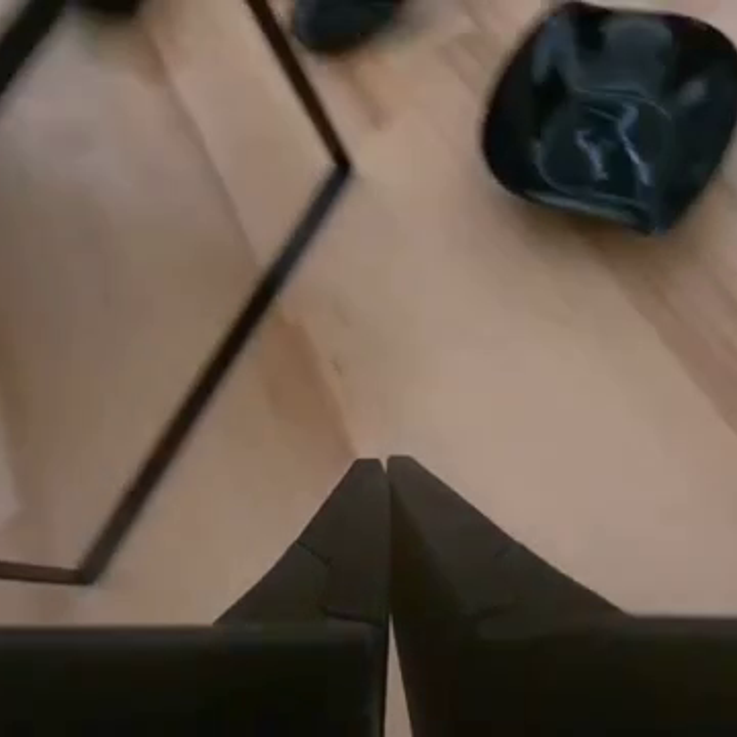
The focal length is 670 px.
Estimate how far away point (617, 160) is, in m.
0.22
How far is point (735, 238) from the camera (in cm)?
22.3
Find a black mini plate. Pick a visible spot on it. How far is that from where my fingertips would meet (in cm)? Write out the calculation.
Where the fingertips would meet: at (386, 486), depth ≈ 10.9 cm
Black mini plate: at (621, 89), depth ≈ 23.2 cm
Forward = object depth - fingertip depth = 23.2 - 10.9 = 12.3 cm
Right of the fingertips ≈ 9.5 cm
Down from the fingertips ≈ -11.8 cm
Straight-line distance = √(forward² + right² + down²) = √(12.3² + 9.5² + (-11.8)²) = 19.5 cm
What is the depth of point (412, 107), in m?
0.29
